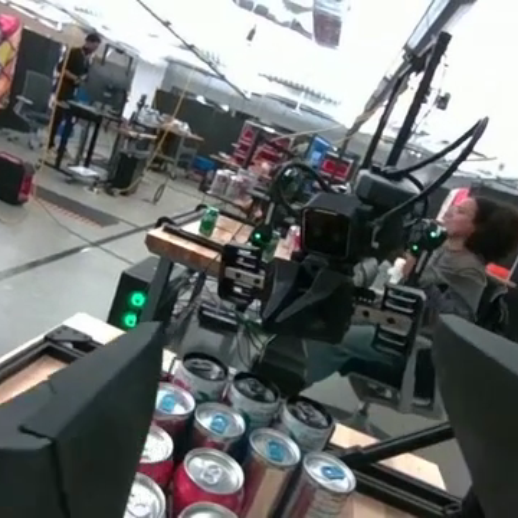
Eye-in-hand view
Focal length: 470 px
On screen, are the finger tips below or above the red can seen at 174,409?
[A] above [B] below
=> [A]
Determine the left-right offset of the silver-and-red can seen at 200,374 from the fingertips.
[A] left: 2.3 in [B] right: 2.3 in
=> [A]
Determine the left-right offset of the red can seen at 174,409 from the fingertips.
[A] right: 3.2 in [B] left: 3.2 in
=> [B]
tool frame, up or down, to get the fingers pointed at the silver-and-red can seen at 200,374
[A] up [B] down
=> [B]
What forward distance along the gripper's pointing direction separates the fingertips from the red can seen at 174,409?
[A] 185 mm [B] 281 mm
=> [B]
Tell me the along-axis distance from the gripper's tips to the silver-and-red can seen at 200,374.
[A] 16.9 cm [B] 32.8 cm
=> [B]
